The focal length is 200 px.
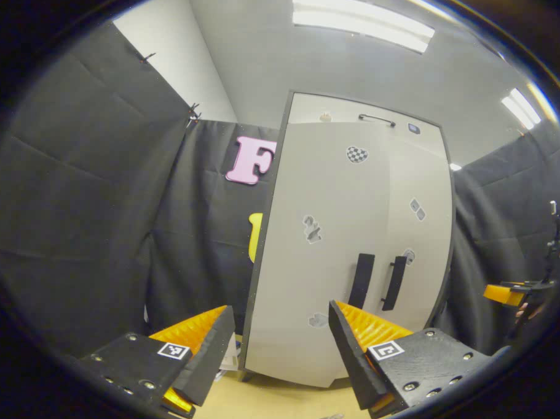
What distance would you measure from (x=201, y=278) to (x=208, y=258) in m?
0.131

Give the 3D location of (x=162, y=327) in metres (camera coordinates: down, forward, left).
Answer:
(0.742, 0.750, 0.641)

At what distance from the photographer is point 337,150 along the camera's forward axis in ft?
1.585

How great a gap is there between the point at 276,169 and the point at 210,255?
0.691m

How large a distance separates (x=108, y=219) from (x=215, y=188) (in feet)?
2.059

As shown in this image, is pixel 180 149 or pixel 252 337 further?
pixel 180 149

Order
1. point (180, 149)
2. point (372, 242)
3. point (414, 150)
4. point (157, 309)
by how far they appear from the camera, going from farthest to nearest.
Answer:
1. point (180, 149)
2. point (157, 309)
3. point (414, 150)
4. point (372, 242)

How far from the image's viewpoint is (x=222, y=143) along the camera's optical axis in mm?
1173

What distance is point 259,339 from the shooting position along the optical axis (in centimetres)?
44.9

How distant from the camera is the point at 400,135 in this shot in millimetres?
565

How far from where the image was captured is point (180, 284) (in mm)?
861

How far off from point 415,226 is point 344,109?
51.7 centimetres

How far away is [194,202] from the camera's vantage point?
1018 mm

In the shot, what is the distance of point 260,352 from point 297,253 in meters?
0.385

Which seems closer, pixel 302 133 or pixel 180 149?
pixel 302 133

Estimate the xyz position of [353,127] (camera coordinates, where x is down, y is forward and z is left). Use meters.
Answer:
(-0.261, 0.480, -0.208)

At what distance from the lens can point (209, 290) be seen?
0.901 meters

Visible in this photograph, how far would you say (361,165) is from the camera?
1.506ft

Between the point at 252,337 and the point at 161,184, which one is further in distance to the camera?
the point at 161,184

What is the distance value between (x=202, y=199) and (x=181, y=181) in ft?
0.551

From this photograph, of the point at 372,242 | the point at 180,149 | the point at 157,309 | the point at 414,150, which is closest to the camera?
the point at 372,242

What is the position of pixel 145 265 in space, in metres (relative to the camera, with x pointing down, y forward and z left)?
(0.334, 0.804, 0.688)

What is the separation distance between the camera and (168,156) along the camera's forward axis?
3.218 feet
